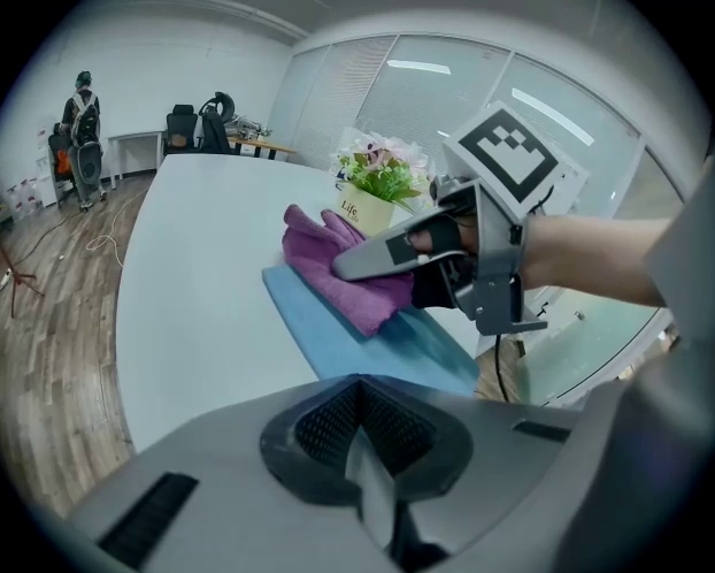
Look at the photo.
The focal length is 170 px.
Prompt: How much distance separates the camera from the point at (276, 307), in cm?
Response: Roughly 14.1 cm from the viewpoint.

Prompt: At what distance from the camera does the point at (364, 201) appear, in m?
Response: That's 0.310 m.

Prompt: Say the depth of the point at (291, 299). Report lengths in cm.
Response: Depth: 14.5 cm.

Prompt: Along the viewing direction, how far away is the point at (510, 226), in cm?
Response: Approximately 7.7 cm.

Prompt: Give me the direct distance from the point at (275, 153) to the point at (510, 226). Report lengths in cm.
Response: They're about 238.7 cm apart.

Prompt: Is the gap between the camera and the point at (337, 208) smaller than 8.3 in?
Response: no

